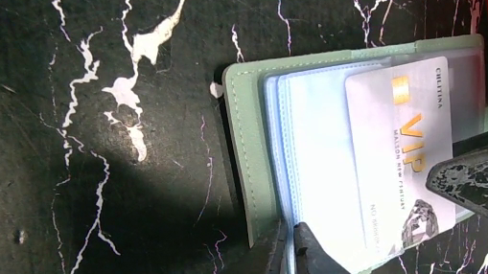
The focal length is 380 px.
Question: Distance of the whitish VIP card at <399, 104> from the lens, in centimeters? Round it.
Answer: 16cm

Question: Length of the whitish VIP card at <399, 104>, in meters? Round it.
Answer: 0.09m

